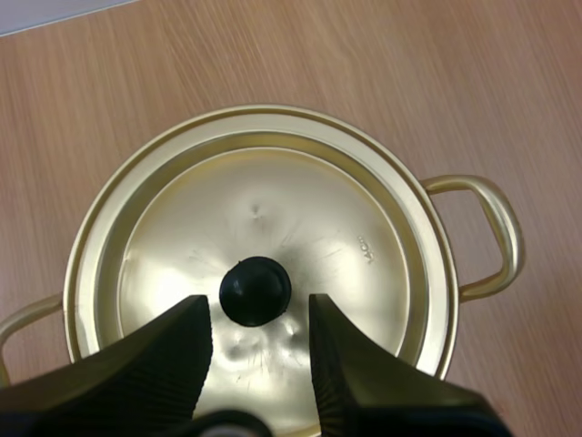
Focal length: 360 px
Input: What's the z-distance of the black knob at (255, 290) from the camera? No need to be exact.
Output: 13 cm
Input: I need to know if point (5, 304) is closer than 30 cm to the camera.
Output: Yes
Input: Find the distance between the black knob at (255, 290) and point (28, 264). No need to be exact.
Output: 18 cm
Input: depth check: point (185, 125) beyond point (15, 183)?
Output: No
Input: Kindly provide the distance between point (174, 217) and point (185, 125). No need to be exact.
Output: 4 cm
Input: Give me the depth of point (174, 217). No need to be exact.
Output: 16 cm
